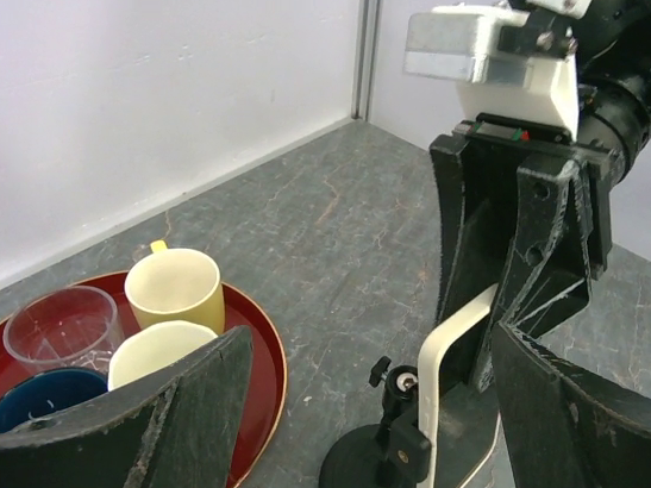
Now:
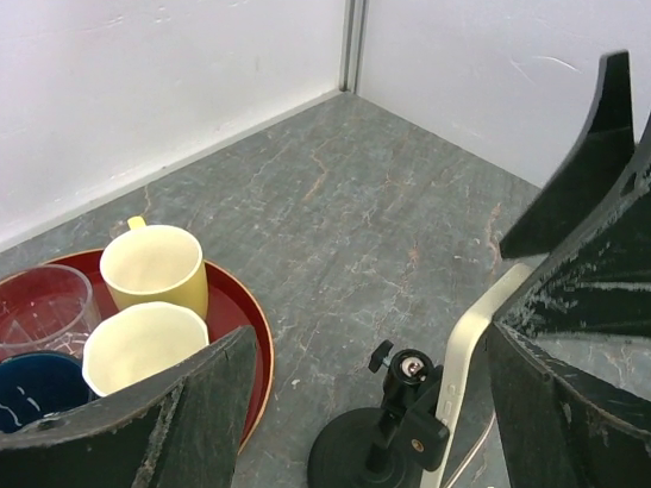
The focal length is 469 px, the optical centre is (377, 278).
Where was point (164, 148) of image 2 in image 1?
[185, 175]
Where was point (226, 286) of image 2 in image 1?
[242, 306]
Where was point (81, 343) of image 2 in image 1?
[105, 360]
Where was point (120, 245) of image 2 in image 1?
[143, 268]
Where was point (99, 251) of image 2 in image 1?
[123, 273]
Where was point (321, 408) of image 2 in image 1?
[333, 425]
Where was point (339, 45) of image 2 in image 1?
[351, 76]
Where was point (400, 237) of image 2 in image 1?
[409, 259]
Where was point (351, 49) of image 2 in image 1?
[363, 79]
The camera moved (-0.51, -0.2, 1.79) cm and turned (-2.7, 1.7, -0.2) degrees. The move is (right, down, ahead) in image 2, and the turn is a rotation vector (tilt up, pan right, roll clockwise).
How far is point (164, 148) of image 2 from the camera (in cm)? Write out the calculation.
Same point in image 1: (185, 175)
Lens distortion: small
Without the rotation = (185, 175) rotated by (2.7, -1.7, 0.2) degrees = (167, 149)
Disparity in x = 167 − 164 = 3 px, too small to triangulate
Estimated depth ≈ 64.8 cm
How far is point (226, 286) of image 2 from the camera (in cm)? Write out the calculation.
Same point in image 1: (242, 306)
Lens distortion: small
Without the rotation = (242, 306) rotated by (2.7, -1.7, 0.2) degrees = (227, 284)
Disparity in y = 284 − 286 = -2 px, too small to triangulate
Estimated depth ≈ 49.8 cm
